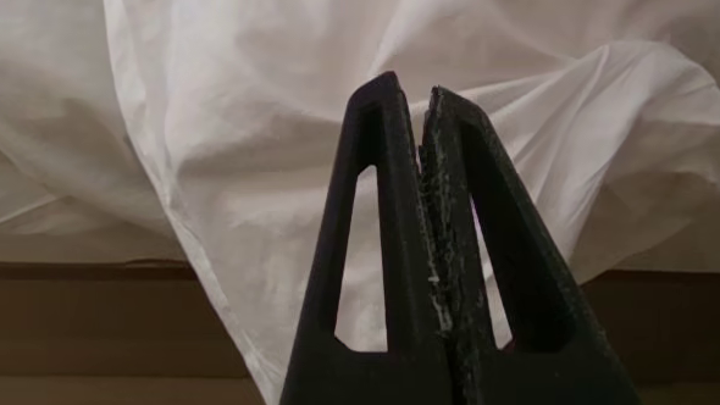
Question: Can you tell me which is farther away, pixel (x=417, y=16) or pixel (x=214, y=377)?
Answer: Pixel (x=214, y=377), by depth.

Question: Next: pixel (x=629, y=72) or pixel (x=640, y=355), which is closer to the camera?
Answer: Going with pixel (x=629, y=72).

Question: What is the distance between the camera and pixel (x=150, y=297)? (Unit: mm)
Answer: It's about 784 millimeters away.

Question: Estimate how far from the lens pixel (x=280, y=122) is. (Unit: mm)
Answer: Roughly 339 millimeters from the viewpoint.

